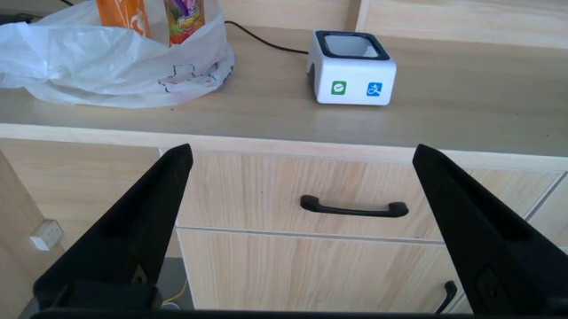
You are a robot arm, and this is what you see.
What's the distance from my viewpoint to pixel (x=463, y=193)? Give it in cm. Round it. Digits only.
10
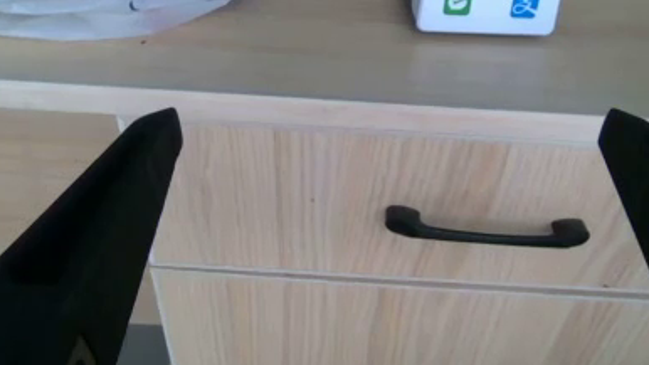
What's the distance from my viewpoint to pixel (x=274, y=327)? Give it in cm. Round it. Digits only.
45
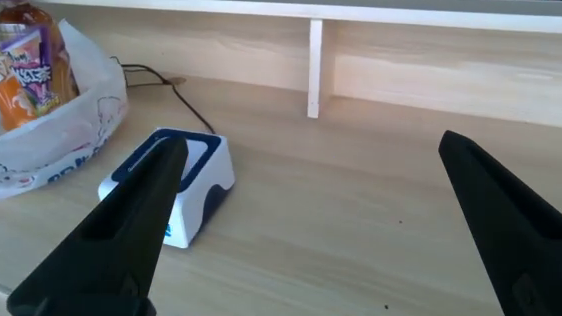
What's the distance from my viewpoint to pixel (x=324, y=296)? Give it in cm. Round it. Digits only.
28
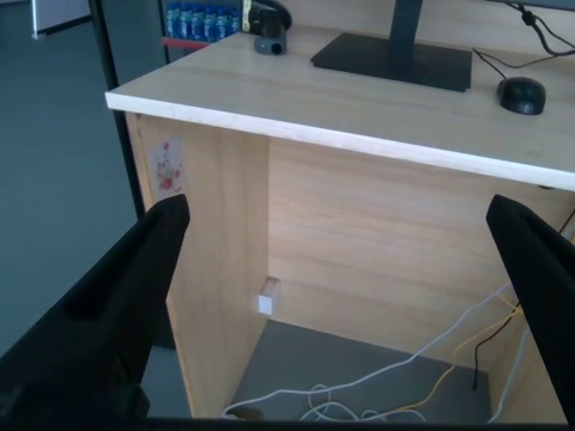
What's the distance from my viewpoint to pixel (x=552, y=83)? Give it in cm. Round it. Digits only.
57
